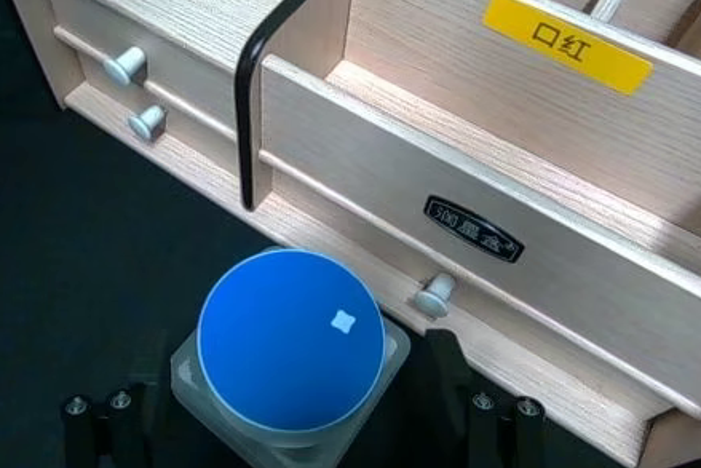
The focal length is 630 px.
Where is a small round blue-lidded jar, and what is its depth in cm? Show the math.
Location: (291, 329)
Opposite edges: (235, 266), (344, 421)
Size in pixels = √((344 - 235)² + (421 - 266)²) = 189 px
Real size ≈ 5.4 cm
Distance = focal length · real size / size in pixels = 630 · 5.4 / 189 = 18.0 cm
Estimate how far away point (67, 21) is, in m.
0.258
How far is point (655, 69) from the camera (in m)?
0.176
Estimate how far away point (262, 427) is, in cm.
16.4
